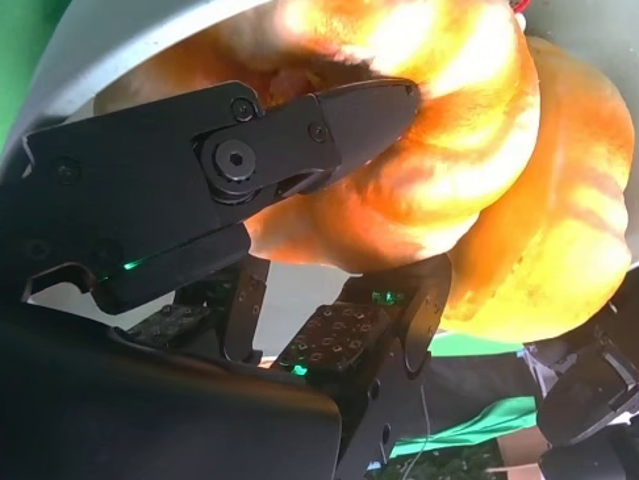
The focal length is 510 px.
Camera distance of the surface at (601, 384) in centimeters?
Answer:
19.5 cm
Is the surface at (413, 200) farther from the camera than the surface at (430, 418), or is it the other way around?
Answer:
the surface at (430, 418)
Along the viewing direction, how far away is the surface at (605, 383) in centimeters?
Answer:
19.4 cm
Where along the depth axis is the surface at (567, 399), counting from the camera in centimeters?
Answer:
20.3 cm
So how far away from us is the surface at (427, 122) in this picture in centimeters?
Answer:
11.3 cm
